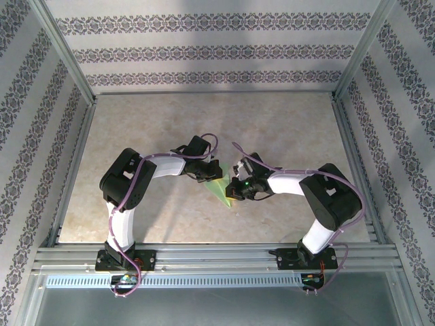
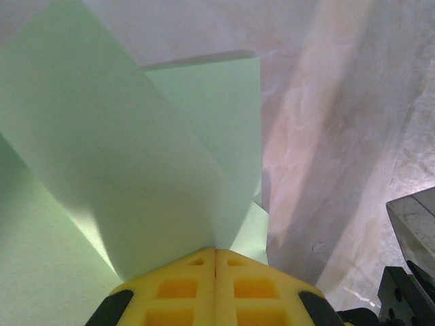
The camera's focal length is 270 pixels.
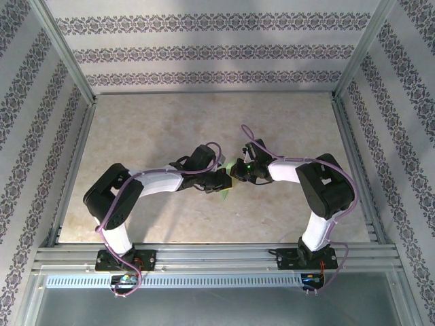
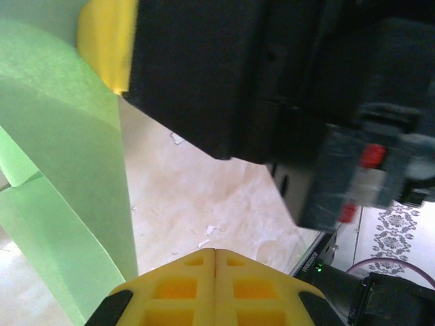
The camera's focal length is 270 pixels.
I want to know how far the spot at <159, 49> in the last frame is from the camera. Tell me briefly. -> That's 7.0 cm.
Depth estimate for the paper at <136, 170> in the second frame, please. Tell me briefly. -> It's 6.7 cm away.
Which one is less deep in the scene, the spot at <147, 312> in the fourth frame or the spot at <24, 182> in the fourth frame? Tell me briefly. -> The spot at <147, 312> in the fourth frame is closer.
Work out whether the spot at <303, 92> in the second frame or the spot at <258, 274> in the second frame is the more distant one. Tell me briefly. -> The farther one is the spot at <303, 92> in the second frame.
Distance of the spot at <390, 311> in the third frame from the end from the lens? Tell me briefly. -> Roughly 14.3 cm from the viewpoint.
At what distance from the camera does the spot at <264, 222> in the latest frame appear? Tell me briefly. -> 24.5 cm.
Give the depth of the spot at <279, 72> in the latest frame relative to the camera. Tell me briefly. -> Estimated at 6.6 cm.
